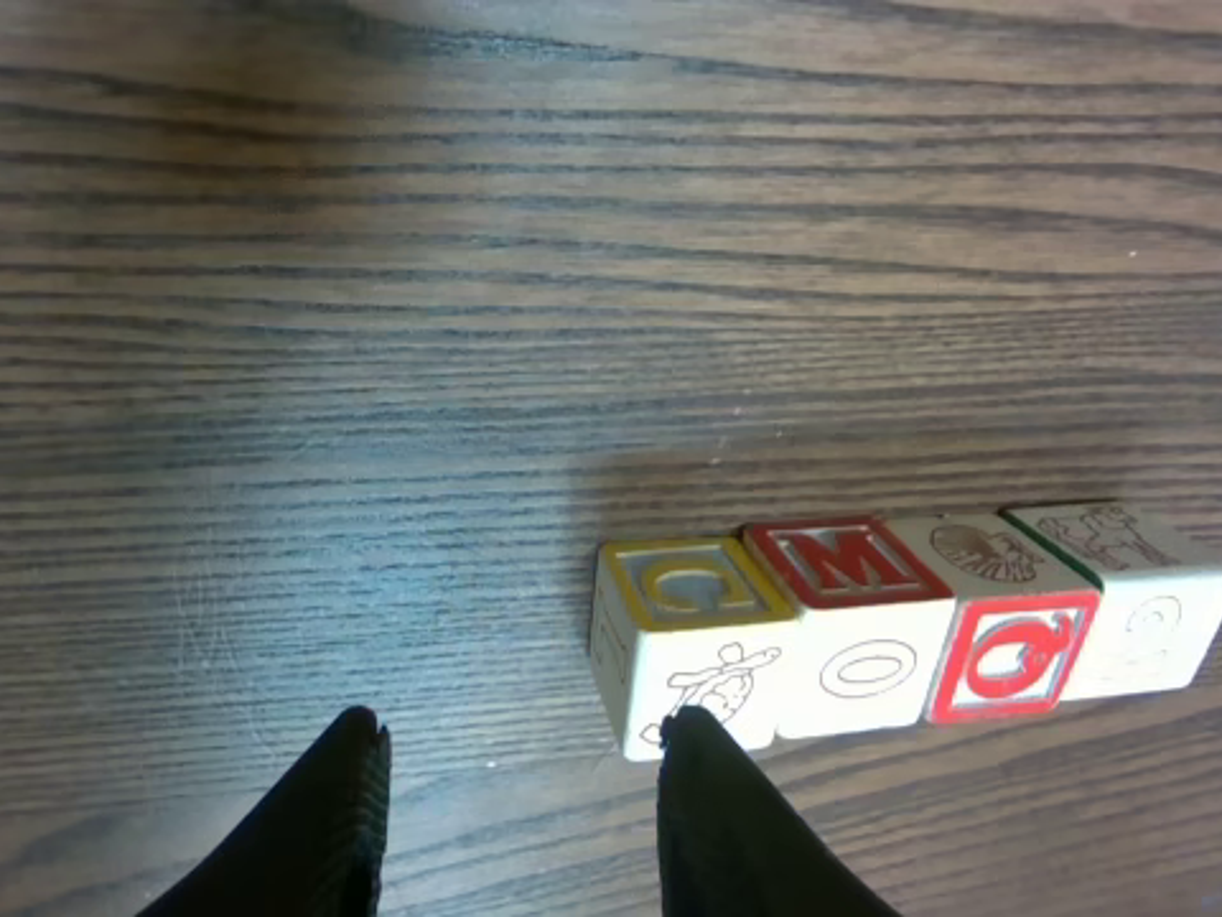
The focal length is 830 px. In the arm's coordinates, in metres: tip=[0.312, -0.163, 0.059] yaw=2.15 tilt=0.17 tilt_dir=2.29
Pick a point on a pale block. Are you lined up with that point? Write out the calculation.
Pale block: at (1167, 584)
Going straight down, the gripper lands at: (448, 489)
Offset right in the picture: about 0.134 m
Offset up in the picture: about -0.015 m
Picture right, in the arm's axes = (cos(yaw), sin(yaw)) = (cos(2.15), sin(2.15)) = (-0.547, 0.837)
Picture up, in the arm's axes = (-sin(yaw), cos(yaw)) = (-0.837, -0.547)
Move = offset right * picture right + offset up * picture up = 0.134 * (-0.547, 0.837) + (-0.015) * (-0.837, -0.547) = (-0.061, 0.120) m
New position = tip + move = (0.312, -0.163) + (-0.061, 0.120) = (0.251, -0.043) m
Length of the move = sqrt((-0.061)^2 + 0.120^2) = 0.135 m
Lined up (within 0.02 m)? 0.135 >= 0.02, so no
